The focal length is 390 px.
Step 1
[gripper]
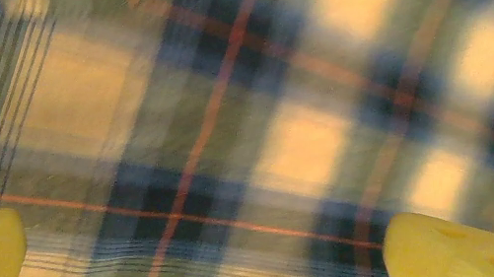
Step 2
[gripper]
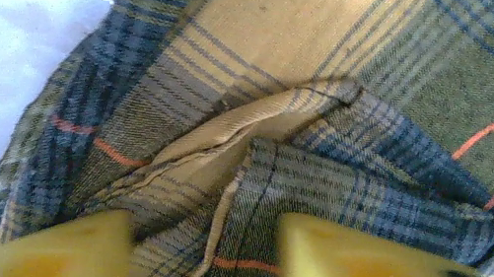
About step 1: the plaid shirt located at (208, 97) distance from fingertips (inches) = 4
